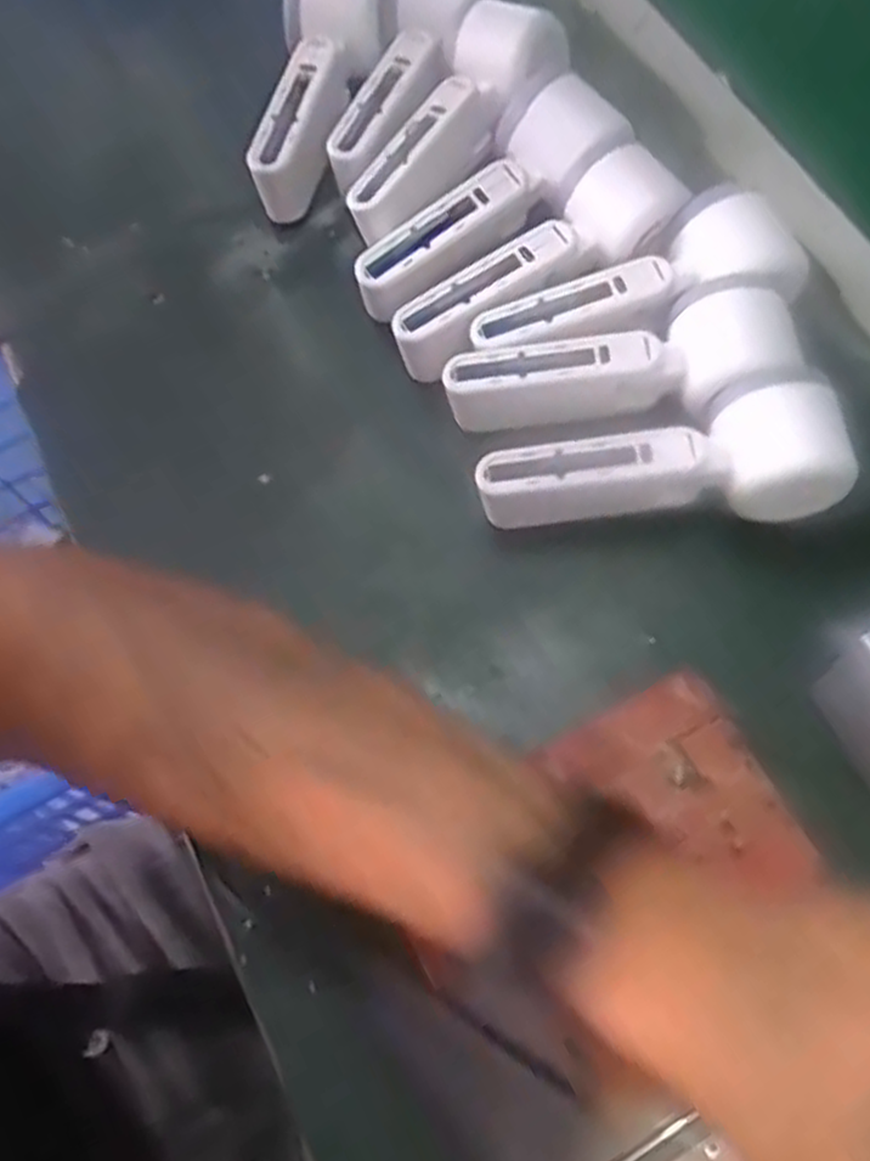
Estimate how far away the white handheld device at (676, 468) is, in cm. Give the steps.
Opposite edges: (492, 524), (850, 437)
Real size ~ 16.8 cm
Apparent size = sqrt((850 - 492)**2 + (524 - 437)**2) = 368 px
Focal length ~ 900 px
Distance from the camera = focal length * real size / apparent size = 900 * 16.8 / 368 = 41.1 cm
